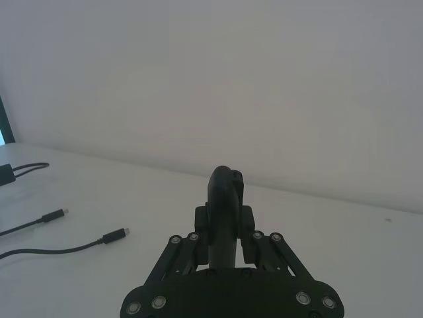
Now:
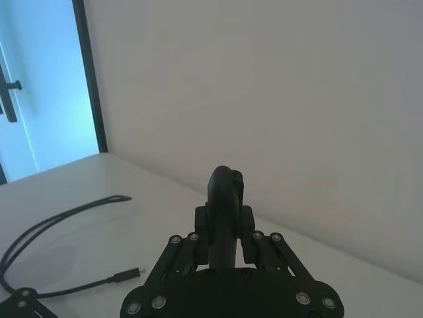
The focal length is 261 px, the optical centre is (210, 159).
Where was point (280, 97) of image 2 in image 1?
[161, 78]
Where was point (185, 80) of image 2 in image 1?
[86, 68]
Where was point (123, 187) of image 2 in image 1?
[38, 165]
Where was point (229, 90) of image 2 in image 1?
[123, 74]
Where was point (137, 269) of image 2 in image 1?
[61, 210]
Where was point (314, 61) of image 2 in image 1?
[178, 51]
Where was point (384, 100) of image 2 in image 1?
[221, 75]
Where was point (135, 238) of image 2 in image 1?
[57, 196]
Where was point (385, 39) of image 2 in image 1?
[214, 37]
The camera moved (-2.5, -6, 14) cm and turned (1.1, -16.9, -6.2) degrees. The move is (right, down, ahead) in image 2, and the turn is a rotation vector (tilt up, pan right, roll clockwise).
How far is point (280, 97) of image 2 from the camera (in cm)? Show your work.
Same point in image 1: (161, 78)
Lens distortion: small
Corrected for the turn = (161, 78) rotated by (-1.1, 16.9, 6.2) degrees = (247, 83)
Shift in x = 247 - 280 = -33 px
Pixels from centre = 247 - 210 = 37 px
Depth = (focal length * move right - pixels from centre * move ahead) / shift = (261 * (-2.5) - 37 * 14) / (-33) = (-652.5 - 518) / (-33) = -1170.5 / (-33) = 35.5 cm
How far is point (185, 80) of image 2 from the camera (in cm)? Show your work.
Same point in image 1: (86, 68)
Lens distortion: small
Corrected for the turn = (86, 68) rotated by (-1.1, 16.9, 6.2) degrees = (180, 73)
Shift in y = 73 - 80 = -7 px, too small to triangulate
Depth by eye ~ 45.6 cm
